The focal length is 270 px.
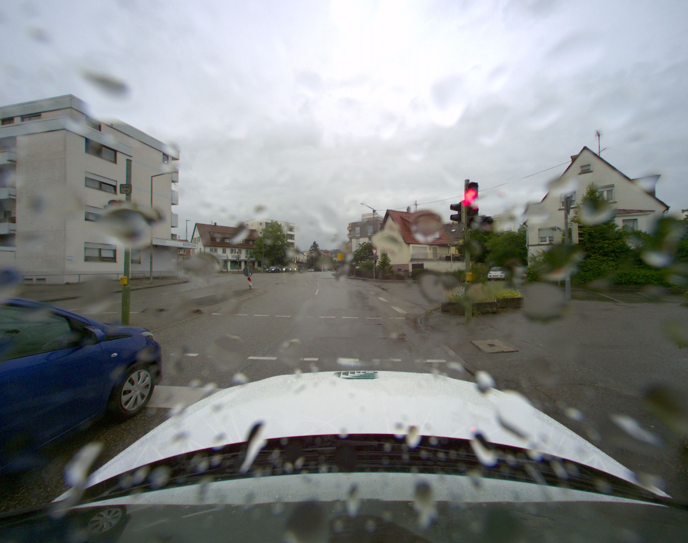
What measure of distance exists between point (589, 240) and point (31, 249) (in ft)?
140

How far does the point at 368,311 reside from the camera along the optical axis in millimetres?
9360

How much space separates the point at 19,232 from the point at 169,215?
12010mm

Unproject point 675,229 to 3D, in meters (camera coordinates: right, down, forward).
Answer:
(31.64, -3.97, 25.17)

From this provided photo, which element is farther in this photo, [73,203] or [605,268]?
[73,203]

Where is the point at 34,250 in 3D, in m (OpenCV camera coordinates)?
(-24.47, -1.65, 22.38)

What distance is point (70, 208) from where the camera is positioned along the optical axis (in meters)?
22.0

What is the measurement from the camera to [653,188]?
1947 centimetres

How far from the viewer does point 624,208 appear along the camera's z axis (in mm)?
19985

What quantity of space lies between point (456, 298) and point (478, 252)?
1403 inches

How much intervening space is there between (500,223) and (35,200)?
50.9 metres

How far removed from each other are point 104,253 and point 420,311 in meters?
28.2

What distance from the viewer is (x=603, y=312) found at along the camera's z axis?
23.8ft

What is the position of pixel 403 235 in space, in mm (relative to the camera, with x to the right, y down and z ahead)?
(7334, -4393, 33777)

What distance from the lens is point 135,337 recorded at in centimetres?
296

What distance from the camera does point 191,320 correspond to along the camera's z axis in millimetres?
7840

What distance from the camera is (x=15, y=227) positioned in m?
22.7

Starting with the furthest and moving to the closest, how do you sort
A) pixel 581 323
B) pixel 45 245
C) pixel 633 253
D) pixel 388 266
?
pixel 388 266 → pixel 45 245 → pixel 633 253 → pixel 581 323

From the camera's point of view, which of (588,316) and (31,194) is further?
(31,194)

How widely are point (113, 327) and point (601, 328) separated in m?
8.06

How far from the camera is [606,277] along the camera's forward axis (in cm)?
1851

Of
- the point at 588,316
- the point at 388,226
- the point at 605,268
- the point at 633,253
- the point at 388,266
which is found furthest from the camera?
the point at 388,226

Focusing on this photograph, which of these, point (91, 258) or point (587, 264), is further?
point (91, 258)
